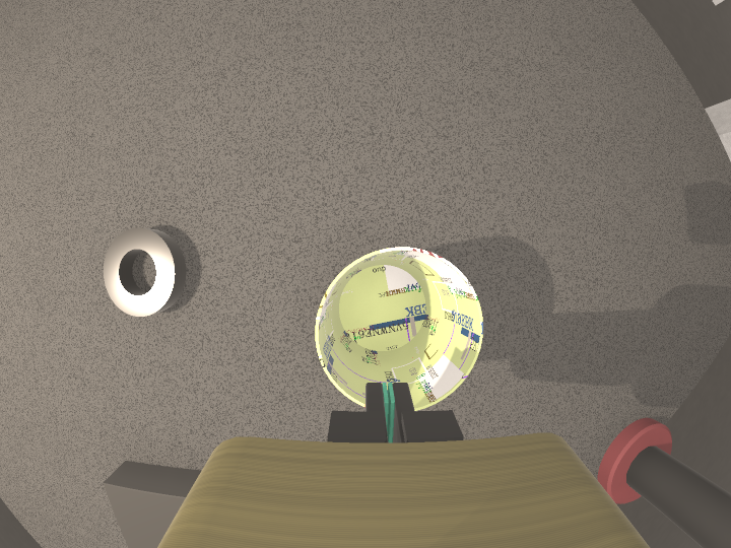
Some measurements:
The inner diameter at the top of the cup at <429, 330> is 7.4 cm.
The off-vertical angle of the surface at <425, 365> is 6 deg.
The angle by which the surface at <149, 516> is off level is 0 deg.
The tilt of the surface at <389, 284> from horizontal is 0 deg.
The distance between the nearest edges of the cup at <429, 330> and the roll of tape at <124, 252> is 10.6 cm.
